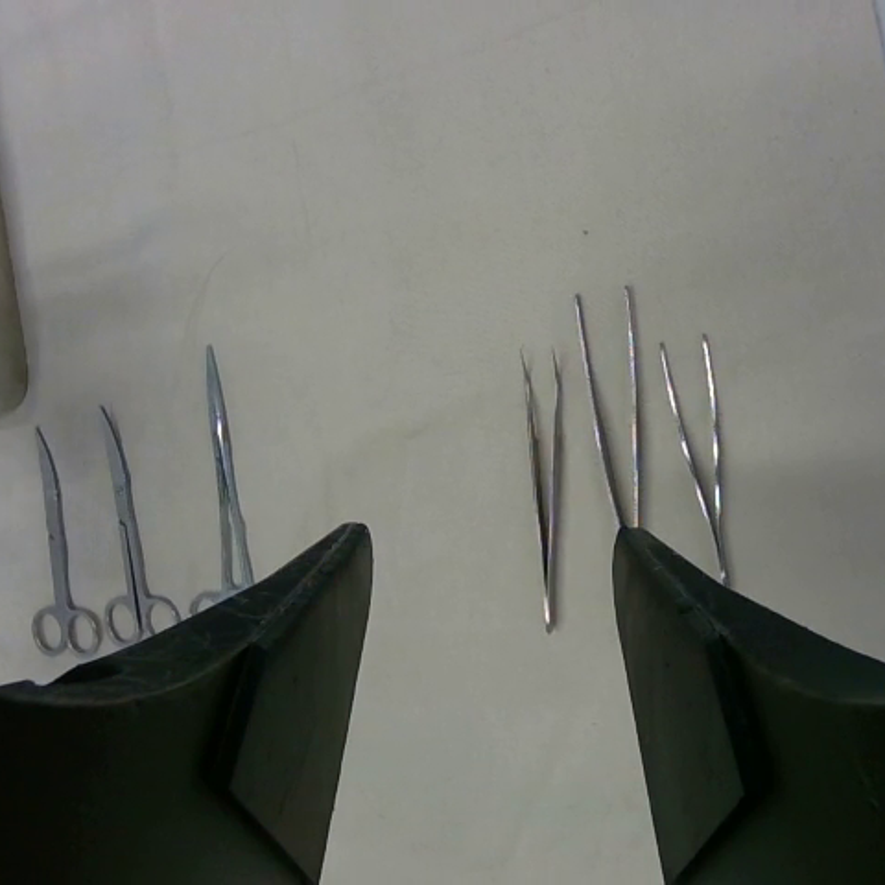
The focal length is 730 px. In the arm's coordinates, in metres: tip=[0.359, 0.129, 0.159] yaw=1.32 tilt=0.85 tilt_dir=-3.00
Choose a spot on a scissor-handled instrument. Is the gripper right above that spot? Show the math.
Scissor-handled instrument: pixel (63, 613)
Going straight down, the gripper lands at: (635, 452)
Offset right in the image ~ -0.330 m
Offset up in the image ~ -0.110 m
Image right, in the arm's axes = (cos(yaw), sin(yaw)) = (cos(1.32), sin(1.32)) = (0.248, 0.969)
Image up, in the arm's axes = (-sin(yaw), cos(yaw)) = (-0.969, 0.248)
Move = offset right * image right + offset up * image up = -0.330 * (0.248, 0.969) + (-0.110) * (-0.969, 0.248) = (0.025, -0.347) m
New position = tip + move = (0.359, 0.129) + (0.025, -0.347) = (0.384, -0.218) m
Distance to move = sqrt(0.025**2 + (-0.347)**2) = 0.348 m
Lined up (within 0.02 m)? 0.348 >= 0.02, so no
